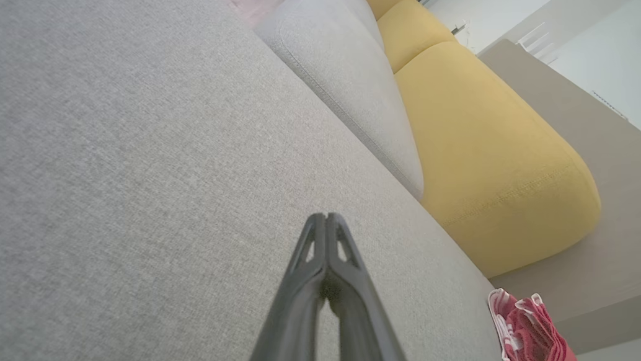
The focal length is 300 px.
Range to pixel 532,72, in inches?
about 53.8 inches

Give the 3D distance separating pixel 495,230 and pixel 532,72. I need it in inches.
about 39.9 inches

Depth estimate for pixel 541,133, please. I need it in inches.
about 30.0 inches

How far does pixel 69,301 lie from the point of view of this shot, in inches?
about 4.8 inches

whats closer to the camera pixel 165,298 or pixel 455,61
pixel 165,298

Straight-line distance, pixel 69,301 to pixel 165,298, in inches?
about 1.5 inches

